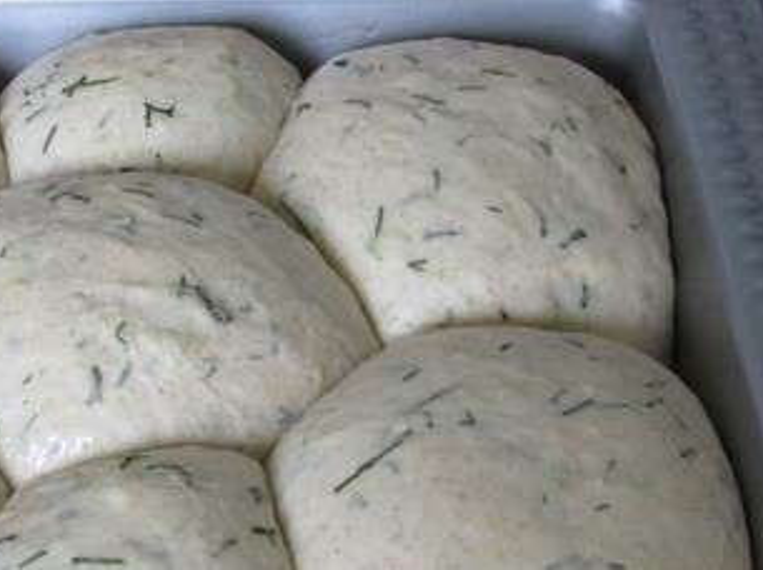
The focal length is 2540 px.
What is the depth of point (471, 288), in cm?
54.5
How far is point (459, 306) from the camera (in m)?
0.545
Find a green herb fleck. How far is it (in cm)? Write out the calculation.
Location: (373, 461)
Edge pixels: (333, 493), (411, 431)
Apparent size = sqrt((411 - 333)**2 + (493 - 431)**2) = 100 px
Real size ~ 2.0 cm
Distance from the camera = focal length * real size / apparent size = 2540 * 2.0 / 100 = 50.8 cm
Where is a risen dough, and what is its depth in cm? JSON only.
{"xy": [118, 318], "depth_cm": 52.8}
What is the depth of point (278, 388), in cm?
52.7
